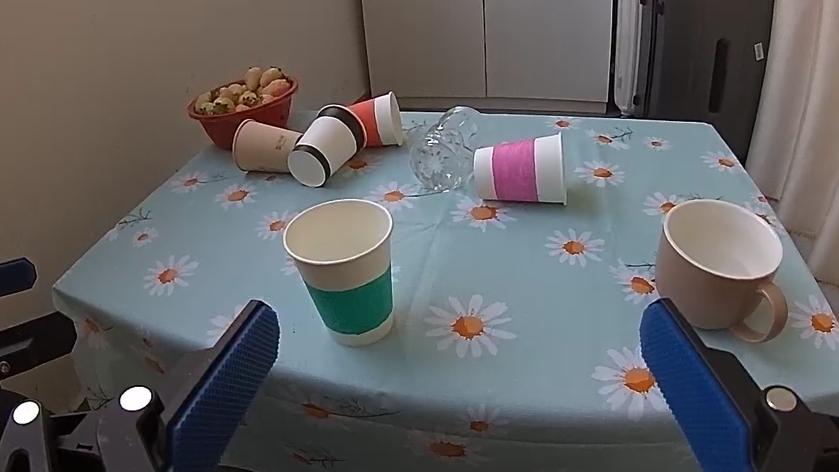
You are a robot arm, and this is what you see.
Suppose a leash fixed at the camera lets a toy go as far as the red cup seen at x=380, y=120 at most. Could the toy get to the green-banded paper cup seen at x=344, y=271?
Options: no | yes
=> yes
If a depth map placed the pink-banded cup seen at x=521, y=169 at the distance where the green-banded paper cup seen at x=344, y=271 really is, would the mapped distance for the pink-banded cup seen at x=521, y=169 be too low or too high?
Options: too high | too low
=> too low
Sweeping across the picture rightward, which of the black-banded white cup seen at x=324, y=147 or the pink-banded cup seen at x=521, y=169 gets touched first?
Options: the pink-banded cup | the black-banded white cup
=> the black-banded white cup
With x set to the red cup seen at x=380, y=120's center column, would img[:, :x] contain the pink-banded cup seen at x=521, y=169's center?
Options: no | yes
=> no
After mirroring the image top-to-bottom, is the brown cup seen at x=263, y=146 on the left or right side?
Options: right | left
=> left
